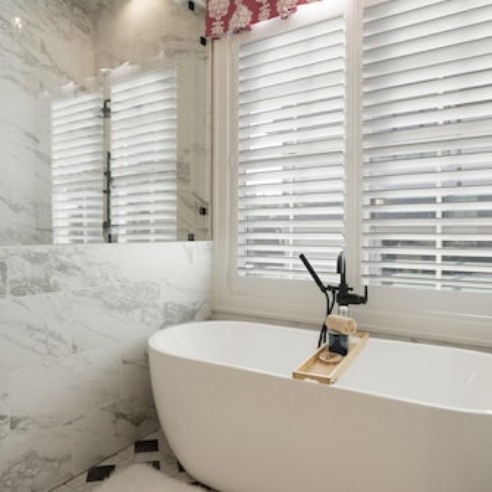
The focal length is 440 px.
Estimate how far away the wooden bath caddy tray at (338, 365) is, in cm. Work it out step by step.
Endpoints: (292, 377), (367, 333)
Actual span ≈ 35.1 cm
Span in pixels = √((367 − 292)² + (377 − 333)²) = 87 px
Depth = focal length × actual span / span in pixels = 440 × 35.1 / 87 = 177.5 cm
